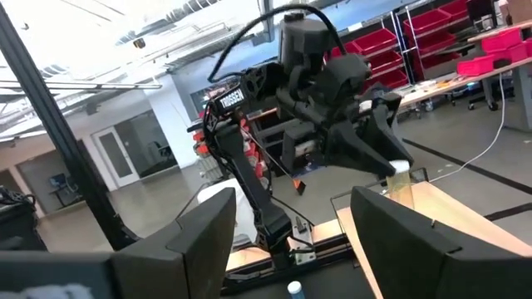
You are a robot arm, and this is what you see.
- The white cap at <401, 165> is to the right of the end effector, true?
- Yes.
- How far in front of the end effector tip, along its axis, is the white cap at <401, 165> in cm?
- About 17 centimeters.
